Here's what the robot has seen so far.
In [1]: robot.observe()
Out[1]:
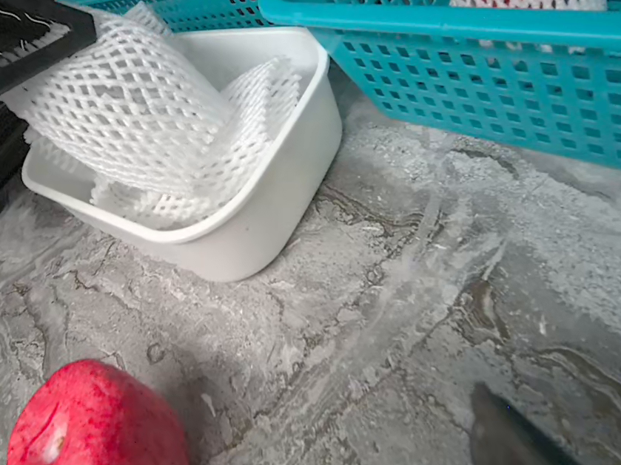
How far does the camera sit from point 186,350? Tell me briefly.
Somewhere near 0.292 m.

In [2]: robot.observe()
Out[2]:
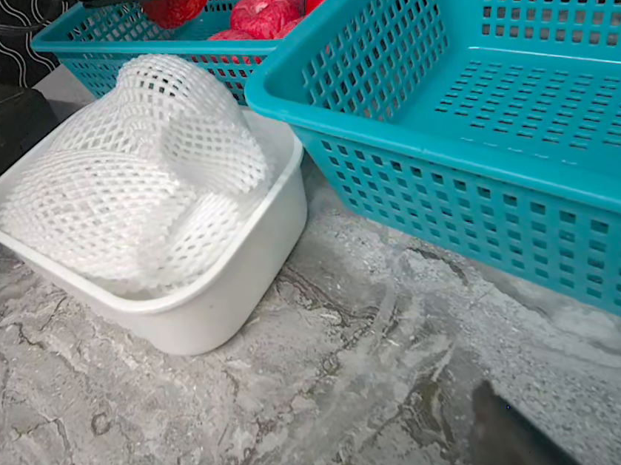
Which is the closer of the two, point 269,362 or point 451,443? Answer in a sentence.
Point 451,443 is in front.

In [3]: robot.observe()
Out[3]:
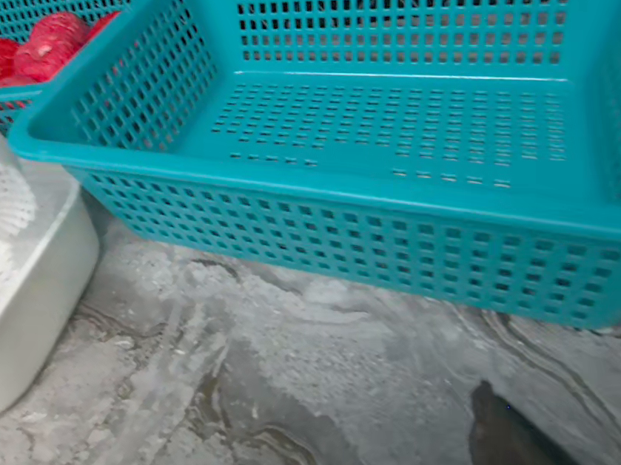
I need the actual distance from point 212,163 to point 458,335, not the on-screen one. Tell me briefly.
Roughly 0.150 m in a straight line.

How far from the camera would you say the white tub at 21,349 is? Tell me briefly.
Around 0.261 m.

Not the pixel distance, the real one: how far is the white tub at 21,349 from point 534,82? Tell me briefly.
Somewhere around 0.386 m.

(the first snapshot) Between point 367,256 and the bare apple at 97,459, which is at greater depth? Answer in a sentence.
My answer is point 367,256.

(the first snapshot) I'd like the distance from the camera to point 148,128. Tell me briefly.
0.275 m from the camera.

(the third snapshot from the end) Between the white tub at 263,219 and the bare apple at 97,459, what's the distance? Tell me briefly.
Approximately 0.128 m.

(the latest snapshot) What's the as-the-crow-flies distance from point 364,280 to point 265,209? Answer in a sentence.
I get 0.072 m.

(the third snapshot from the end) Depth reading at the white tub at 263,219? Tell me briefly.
About 0.269 m.

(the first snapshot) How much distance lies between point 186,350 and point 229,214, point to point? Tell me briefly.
Estimated: 0.091 m.

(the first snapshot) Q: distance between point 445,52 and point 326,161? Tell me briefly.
approx 0.101 m

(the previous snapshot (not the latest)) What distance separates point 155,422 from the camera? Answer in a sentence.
I'd estimate 0.284 m.

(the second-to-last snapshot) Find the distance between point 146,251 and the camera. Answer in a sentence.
The camera is 0.282 m from point 146,251.

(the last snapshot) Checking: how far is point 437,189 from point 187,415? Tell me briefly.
~0.166 m

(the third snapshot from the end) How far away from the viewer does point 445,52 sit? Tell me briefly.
Depth: 0.229 m.

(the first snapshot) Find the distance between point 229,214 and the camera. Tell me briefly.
Close to 0.245 m.

